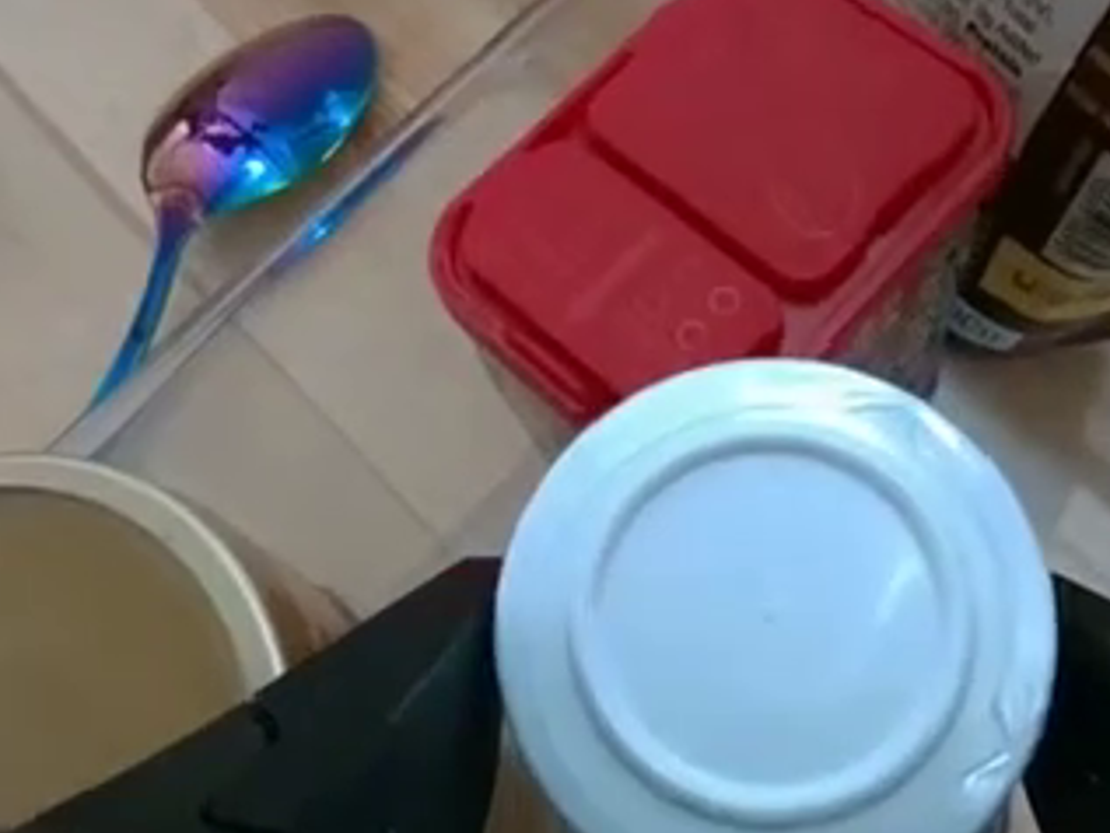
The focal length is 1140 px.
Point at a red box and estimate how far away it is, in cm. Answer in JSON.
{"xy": [726, 208], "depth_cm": 13.3}
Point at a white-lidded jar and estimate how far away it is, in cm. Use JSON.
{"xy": [779, 603], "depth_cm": 8.7}
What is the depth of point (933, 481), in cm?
8.9
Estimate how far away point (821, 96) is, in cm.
13.7
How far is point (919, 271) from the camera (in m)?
0.139
